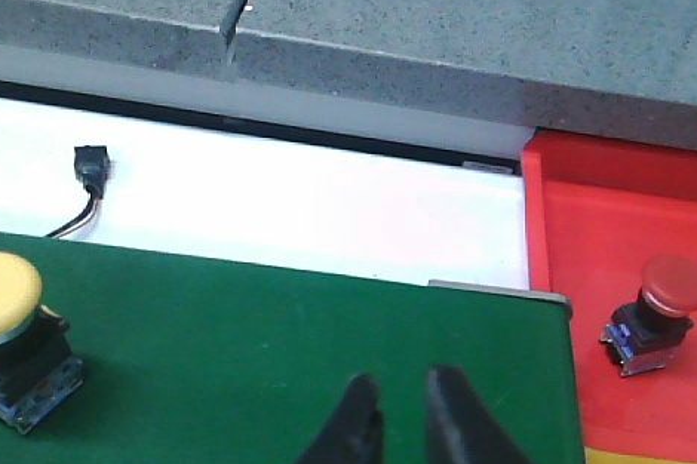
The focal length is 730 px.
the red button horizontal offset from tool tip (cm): right: 14.5
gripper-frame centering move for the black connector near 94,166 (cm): left: 20.9, down: 6.2
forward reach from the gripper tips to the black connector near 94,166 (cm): 37.1
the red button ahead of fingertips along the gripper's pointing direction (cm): 26.5
